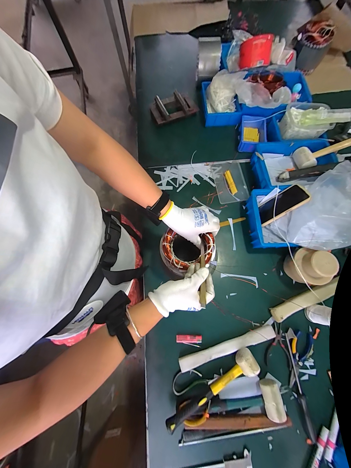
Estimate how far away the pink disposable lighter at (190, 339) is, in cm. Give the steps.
Opposite edges: (175, 339), (201, 339)
Physical span ≈ 8.0 cm
Apparent span = 201 - 175 = 26 px
Focal length ≈ 170 px
Distance = focal length · physical span / apparent span = 170 · 8.0 / 26 = 52.3 cm
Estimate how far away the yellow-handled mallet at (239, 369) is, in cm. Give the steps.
Opposite edges: (165, 422), (255, 359)
Physical span ≈ 30.1 cm
Apparent span = √((255 - 165)² + (422 - 359)²) = 110 px
Distance = focal length · physical span / apparent span = 170 · 30.1 / 110 = 46.5 cm
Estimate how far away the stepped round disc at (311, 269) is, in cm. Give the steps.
Opposite edges: (283, 263), (338, 271)
Physical span ≈ 17.1 cm
Apparent span = √((338 - 283)² + (271 - 263)²) = 56 px
Distance = focal length · physical span / apparent span = 170 · 17.1 / 56 = 51.9 cm
